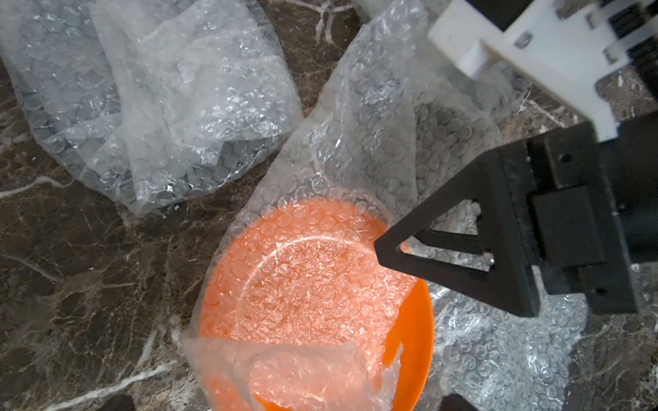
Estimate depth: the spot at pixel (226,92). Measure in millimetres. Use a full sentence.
The distance between the lens and the spot at pixel (226,92) is 180 mm.
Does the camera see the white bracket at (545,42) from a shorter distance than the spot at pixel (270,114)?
Yes
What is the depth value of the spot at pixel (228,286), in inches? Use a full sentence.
The distance between the lens and the spot at pixel (228,286) is 6.8 in.
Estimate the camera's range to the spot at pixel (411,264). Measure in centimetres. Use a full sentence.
Looking through the camera, the spot at pixel (411,264) is about 18.0 cm away.
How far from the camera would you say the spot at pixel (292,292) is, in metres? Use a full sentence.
The distance from the camera to the spot at pixel (292,292) is 0.188 m.
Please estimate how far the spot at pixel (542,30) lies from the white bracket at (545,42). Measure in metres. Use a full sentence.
The spot at pixel (542,30) and the white bracket at (545,42) are 0.005 m apart.
